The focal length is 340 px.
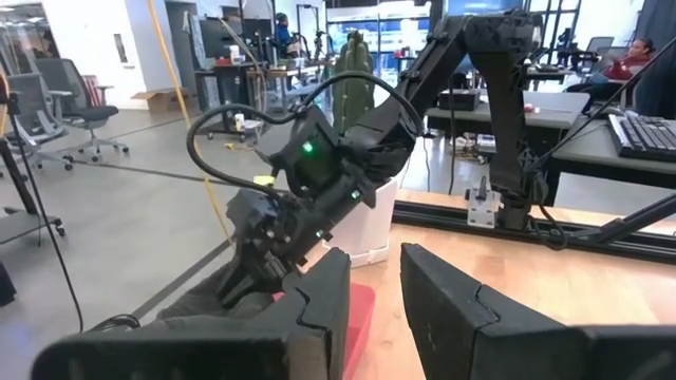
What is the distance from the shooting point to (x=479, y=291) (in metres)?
0.070

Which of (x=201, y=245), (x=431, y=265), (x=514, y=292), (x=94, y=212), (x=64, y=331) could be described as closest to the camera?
(x=431, y=265)

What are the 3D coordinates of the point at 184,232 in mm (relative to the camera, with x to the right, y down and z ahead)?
(-1136, 287, 2470)

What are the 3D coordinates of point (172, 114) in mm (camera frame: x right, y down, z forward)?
(-2905, -1361, 5871)

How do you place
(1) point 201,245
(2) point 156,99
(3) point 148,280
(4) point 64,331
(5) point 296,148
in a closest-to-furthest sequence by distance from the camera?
(5) point 296,148 < (4) point 64,331 < (3) point 148,280 < (1) point 201,245 < (2) point 156,99

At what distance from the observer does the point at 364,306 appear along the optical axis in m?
0.436

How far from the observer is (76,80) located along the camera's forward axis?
394.7 cm

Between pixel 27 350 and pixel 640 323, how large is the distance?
7.078 feet

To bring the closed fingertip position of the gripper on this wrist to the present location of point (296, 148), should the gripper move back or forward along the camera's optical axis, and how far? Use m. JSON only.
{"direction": "forward", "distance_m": 0.215}

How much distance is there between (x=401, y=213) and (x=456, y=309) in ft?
2.237

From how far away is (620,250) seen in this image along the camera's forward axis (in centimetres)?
59.3

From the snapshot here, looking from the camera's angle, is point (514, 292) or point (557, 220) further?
point (557, 220)

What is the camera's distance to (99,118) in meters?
3.893

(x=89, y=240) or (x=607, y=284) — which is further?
(x=89, y=240)

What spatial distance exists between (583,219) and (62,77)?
5.091 metres

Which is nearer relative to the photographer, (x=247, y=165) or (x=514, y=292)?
(x=514, y=292)

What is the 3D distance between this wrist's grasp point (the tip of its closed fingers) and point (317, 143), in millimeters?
242

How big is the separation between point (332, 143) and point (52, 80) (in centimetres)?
497.4

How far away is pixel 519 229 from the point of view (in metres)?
0.656

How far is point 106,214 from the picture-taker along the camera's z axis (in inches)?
108.91

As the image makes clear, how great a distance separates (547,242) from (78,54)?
265.01 inches

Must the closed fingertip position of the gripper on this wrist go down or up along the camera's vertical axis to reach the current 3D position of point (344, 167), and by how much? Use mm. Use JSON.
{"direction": "up", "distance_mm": 47}

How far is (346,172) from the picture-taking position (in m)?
0.367

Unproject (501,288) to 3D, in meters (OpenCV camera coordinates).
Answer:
(0.249, 0.149, 0.529)

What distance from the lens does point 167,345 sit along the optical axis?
3.4cm

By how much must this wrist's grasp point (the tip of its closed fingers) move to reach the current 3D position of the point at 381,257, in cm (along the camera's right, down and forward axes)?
(6.2, 9.3, 49.2)

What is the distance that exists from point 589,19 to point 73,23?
712.3 cm
